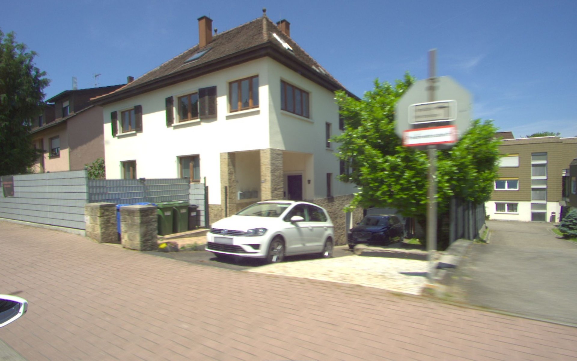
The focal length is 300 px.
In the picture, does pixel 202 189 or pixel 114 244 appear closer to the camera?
pixel 114 244

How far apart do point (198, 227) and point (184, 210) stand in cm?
131

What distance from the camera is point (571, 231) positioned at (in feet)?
73.2

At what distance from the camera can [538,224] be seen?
33.9 metres

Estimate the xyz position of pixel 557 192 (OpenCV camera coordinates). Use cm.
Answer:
(3142, 77, 3446)

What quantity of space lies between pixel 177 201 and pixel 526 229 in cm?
3506

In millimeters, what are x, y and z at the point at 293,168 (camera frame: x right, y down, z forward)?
(252, -835, 14824)

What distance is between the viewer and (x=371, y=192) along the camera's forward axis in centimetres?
877

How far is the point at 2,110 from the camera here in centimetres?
1136

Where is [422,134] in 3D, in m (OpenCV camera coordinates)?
(1.75, -0.65, 3.87)

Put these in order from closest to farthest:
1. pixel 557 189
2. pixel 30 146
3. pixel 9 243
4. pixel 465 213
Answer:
pixel 9 243, pixel 465 213, pixel 30 146, pixel 557 189

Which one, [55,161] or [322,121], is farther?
[55,161]

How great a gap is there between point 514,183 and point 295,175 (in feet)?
137

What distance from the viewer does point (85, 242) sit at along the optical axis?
7.49 m

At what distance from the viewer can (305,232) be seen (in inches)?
294

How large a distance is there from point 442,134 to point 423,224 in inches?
288

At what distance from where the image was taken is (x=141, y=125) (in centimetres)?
1538

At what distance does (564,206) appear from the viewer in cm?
2959

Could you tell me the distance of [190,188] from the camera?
11782 millimetres

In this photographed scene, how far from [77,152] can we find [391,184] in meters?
21.9

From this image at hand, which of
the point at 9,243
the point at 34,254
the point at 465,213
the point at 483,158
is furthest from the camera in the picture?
the point at 465,213

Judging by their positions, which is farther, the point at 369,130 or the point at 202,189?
the point at 202,189

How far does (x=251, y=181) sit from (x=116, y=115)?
9394 mm
